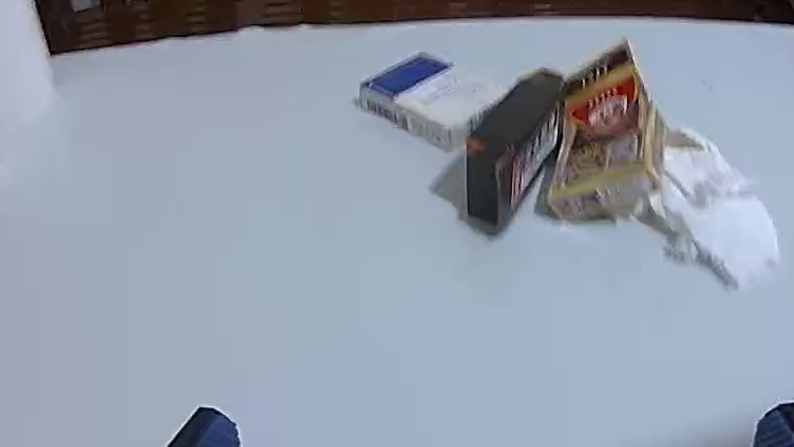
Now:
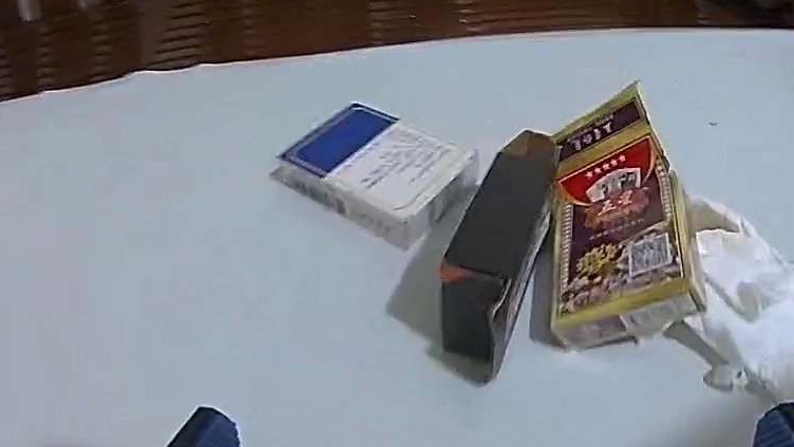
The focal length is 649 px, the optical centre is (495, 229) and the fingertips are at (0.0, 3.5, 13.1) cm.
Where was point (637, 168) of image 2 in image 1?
[624, 98]
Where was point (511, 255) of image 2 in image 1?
[517, 137]
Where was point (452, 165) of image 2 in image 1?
[491, 95]
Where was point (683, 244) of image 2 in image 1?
[646, 142]
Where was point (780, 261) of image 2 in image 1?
[735, 173]
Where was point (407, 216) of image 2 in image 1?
[452, 126]
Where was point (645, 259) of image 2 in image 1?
[619, 152]
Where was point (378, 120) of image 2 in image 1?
[438, 64]
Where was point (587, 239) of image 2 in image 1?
[581, 143]
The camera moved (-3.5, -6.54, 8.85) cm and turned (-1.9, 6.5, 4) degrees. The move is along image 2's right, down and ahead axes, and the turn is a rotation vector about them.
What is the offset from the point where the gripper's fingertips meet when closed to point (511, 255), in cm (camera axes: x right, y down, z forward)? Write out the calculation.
In image 1: (517, 137)
Lens distortion: small
Corrected for the turn = (517, 137) rotated by (1.9, -6.5, -4) degrees = (436, 116)
Disparity in y = 116 - 255 = -139 px
Pixels from centre = 116 - 229 = -113 px
Depth = (focal length * move down - pixels from centre * move ahead) / disparity = (649 * (-6.54) - (-113) * 8.85) / (-139) = (-4244.46 - (-1000.05)) / (-139) = -3244.41 / (-139) = 23.3 cm
Right of the camera = (x - centre x) * depth / focal length = (511 - 495) * 23.3 / 649 = 0.6 cm
Down from the camera = (y - centre y) * depth / focal length = (255 - 229) * 23.3 / 649 = 0.9 cm
Offset = (right, down, depth) - fingertips = (0.6, 0.9, 23.3) - (0.0, 3.5, 13.1) = (0.6, -2.6, 10.2) cm
Is that point where the fingertips would close? no
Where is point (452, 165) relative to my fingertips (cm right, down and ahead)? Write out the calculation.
In image 1: (491, 95)
Lens distortion: small
Corrected for the turn = (491, 95) rotated by (1.9, -6.5, -4) degrees = (406, 74)
Disparity in y = 74 - 165 = -91 px
Pixels from centre = 74 - 229 = -155 px
Depth = (focal length * move down - pixels from centre * move ahead) / disparity = (649 * (-6.54) - (-155) * 8.85) / (-91) = (-4244.46 - (-1371.75)) / (-91) = -2872.71 / (-91) = 31.6 cm
Right of the camera = (x - centre x) * depth / focal length = (452 - 495) * 31.6 / 649 = -2.1 cm
Down from the camera = (y - centre y) * depth / focal length = (165 - 229) * 31.6 / 649 = -3.1 cm
Offset = (right, down, depth) - fingertips = (-2.1, -3.1, 31.6) - (0.0, 3.5, 13.1) = (-2.1, -6.6, 18.5) cm
Is that point where the fingertips would close? no
